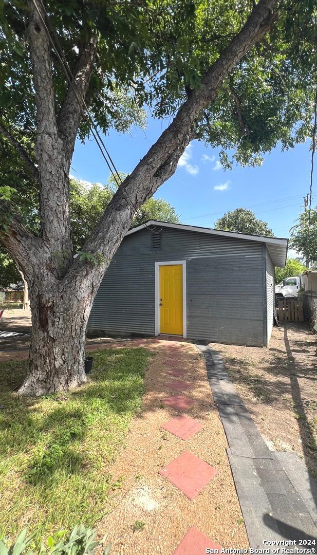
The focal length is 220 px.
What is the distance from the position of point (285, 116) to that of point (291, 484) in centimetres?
760

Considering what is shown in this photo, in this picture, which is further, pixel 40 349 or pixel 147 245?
pixel 147 245

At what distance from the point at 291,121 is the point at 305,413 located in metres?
6.97

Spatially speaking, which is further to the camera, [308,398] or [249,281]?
[249,281]

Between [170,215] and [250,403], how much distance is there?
18926 mm

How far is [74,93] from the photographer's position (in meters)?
3.33

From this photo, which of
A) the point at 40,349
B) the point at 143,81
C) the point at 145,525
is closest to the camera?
the point at 145,525

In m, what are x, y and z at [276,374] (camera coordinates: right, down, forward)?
(2.14, 1.76, 4.02)

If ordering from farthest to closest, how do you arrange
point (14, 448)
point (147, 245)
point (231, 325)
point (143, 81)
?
point (147, 245) → point (231, 325) → point (143, 81) → point (14, 448)

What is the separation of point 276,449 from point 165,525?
1.30 metres

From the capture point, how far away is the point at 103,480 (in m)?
1.59

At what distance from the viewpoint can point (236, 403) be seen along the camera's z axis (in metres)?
2.88

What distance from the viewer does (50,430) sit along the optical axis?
2080mm

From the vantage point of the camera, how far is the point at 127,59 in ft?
12.5

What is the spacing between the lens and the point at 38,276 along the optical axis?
2760 mm

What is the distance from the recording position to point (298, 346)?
6172 mm

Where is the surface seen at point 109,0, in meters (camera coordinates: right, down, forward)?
(-0.72, -4.04, 3.21)

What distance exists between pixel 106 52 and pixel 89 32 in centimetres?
52

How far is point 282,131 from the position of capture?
19.2ft

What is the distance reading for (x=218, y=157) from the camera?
7516 mm

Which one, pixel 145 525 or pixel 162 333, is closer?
pixel 145 525

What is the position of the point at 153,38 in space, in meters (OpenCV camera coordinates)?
(-0.09, -4.52, 4.18)

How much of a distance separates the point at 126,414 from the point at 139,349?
2740mm
